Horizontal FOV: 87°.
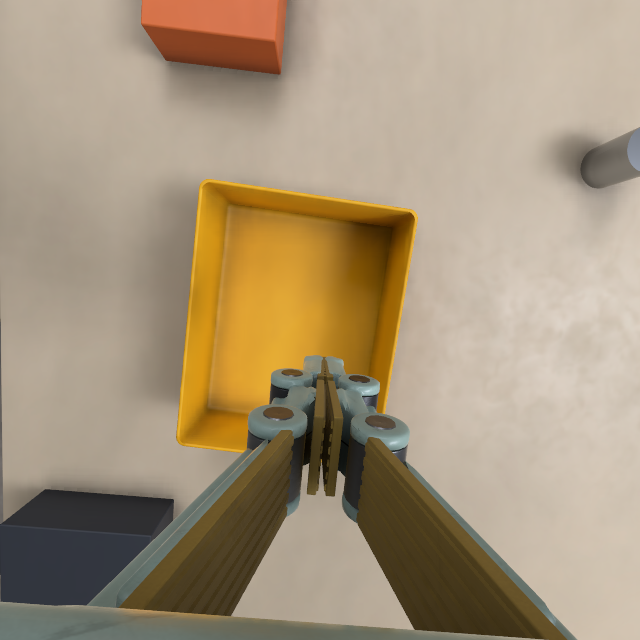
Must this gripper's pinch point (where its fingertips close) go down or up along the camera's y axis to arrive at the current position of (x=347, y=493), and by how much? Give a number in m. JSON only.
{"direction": "down", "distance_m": 0.020}

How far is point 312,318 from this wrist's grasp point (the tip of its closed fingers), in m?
0.253

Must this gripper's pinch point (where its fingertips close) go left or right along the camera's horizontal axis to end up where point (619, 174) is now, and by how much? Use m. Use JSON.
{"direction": "right", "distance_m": 0.346}

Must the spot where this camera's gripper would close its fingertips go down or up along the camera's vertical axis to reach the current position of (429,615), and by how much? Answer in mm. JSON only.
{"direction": "down", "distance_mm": 25}

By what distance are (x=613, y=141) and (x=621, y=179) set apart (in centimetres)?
4.5

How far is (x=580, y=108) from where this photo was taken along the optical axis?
42.3cm

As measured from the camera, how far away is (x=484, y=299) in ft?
1.478

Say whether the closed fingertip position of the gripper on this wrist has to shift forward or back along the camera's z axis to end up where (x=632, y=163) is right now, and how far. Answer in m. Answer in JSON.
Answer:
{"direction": "forward", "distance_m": 0.174}

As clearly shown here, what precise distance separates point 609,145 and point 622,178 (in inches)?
1.63

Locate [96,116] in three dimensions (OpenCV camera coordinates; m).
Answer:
(-0.274, -0.250, 0.413)

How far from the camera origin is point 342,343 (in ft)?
1.476

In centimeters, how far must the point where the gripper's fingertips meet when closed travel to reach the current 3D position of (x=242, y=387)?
28.4

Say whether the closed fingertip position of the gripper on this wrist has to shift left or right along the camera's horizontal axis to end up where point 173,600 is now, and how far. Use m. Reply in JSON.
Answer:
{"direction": "left", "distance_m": 0.025}

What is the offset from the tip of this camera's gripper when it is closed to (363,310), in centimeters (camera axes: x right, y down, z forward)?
(5.6, -5.4, 24.9)

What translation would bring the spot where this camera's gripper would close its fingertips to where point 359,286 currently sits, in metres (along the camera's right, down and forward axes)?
(0.051, -0.086, 0.245)

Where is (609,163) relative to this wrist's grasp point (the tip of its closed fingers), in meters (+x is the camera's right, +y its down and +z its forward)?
(0.336, -0.224, 0.196)

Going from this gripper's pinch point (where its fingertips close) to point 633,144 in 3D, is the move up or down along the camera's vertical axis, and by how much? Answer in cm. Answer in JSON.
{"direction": "up", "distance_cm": 23.3}

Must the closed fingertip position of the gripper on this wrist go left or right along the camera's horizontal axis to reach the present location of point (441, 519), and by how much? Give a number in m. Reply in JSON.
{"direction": "right", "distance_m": 0.026}

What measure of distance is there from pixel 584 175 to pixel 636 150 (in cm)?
6.2

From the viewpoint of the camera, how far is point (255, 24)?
1.145 feet
